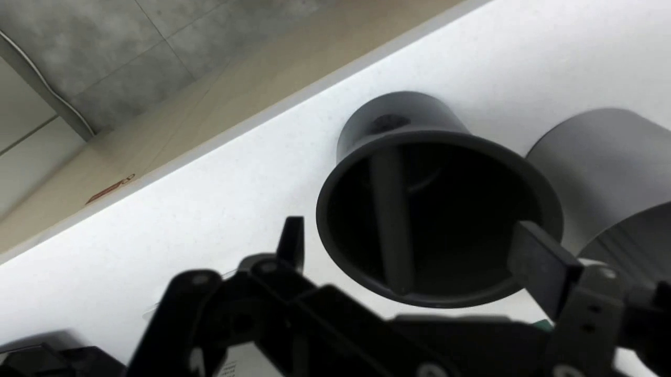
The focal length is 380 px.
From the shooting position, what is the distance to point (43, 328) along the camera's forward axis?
565 mm

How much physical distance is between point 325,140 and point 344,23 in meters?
0.32

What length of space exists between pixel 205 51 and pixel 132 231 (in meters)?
0.87

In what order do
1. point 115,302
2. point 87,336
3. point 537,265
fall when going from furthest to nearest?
point 87,336 → point 115,302 → point 537,265

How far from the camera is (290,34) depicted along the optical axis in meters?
0.88

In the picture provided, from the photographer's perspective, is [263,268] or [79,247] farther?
[79,247]

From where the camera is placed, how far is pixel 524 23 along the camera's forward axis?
349mm

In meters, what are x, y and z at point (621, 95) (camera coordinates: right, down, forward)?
(0.288, -0.096, 0.391)

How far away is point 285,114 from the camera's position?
391mm

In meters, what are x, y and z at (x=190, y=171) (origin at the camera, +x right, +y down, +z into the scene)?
(-0.164, -0.021, 0.426)

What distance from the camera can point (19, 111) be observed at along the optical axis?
3.520 ft

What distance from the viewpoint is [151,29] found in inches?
45.06

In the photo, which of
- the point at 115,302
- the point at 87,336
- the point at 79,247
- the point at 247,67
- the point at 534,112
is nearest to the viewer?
the point at 534,112

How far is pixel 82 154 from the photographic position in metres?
1.09

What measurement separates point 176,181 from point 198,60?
89.8 centimetres

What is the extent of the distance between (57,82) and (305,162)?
121.7 cm

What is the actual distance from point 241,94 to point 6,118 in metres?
0.85

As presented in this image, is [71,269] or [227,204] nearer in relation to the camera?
[227,204]

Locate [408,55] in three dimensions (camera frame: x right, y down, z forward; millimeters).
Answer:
(67, -127, 363)

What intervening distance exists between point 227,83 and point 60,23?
2.475 feet

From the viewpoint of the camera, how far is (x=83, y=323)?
561 mm

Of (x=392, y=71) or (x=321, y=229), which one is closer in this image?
(x=321, y=229)

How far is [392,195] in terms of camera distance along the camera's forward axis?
28.5 cm
